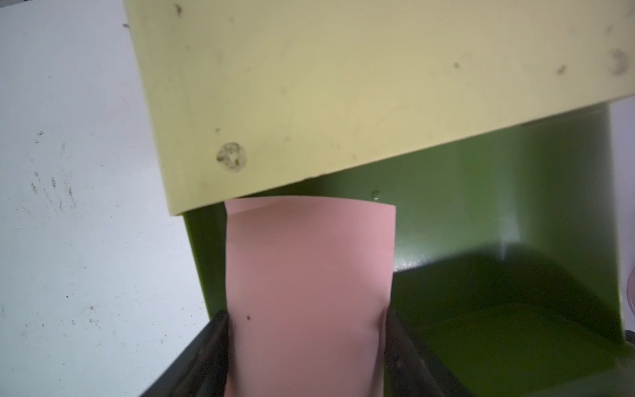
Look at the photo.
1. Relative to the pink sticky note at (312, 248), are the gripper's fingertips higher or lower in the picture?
lower
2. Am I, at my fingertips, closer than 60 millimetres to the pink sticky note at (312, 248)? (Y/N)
Y
